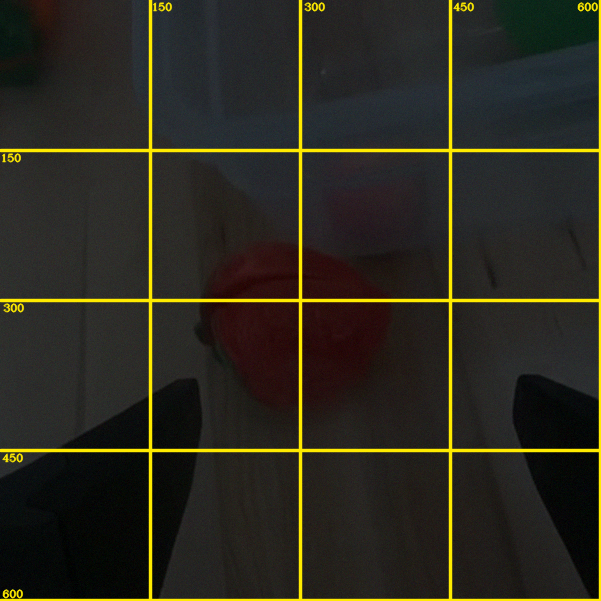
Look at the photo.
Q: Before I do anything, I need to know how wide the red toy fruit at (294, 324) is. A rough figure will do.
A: 2 inches
